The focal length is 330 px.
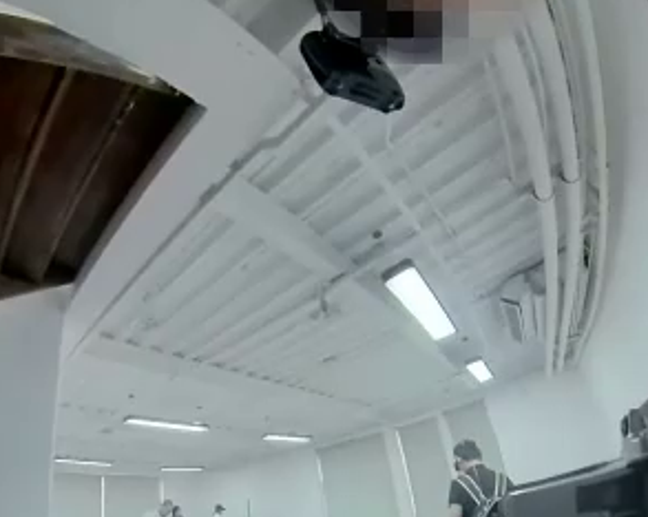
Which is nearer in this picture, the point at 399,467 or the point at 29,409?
the point at 29,409

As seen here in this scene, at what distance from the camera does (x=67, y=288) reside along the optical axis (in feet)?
4.895

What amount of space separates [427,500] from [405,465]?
0.666 meters

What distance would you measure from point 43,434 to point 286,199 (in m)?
1.704

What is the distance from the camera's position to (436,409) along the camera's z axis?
5.265 m

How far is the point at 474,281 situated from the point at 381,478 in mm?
3681

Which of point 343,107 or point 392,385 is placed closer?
point 343,107

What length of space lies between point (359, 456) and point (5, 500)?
17.472ft

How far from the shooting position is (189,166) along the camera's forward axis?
1213mm

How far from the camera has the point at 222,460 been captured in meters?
4.867

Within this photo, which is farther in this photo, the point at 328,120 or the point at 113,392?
the point at 113,392

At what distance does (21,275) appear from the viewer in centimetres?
122.5

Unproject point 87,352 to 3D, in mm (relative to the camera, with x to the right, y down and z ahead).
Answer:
(-1711, 629, 1974)

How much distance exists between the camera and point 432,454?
5.006 m

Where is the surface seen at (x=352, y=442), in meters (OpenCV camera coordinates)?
(0.657, 2.982, 5.248)

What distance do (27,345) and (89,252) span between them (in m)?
0.598

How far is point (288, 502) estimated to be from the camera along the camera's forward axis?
14.895 feet

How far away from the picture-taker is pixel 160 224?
4.430 feet

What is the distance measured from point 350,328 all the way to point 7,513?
2.828m

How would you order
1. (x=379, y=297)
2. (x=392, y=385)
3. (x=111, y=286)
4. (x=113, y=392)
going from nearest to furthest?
(x=111, y=286) < (x=379, y=297) < (x=113, y=392) < (x=392, y=385)

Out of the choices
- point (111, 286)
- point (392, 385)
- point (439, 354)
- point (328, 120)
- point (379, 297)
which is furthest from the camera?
point (392, 385)

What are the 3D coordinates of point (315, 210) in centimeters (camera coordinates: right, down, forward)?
(-4.4, -25.6, 192.9)

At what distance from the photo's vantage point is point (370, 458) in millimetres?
5040
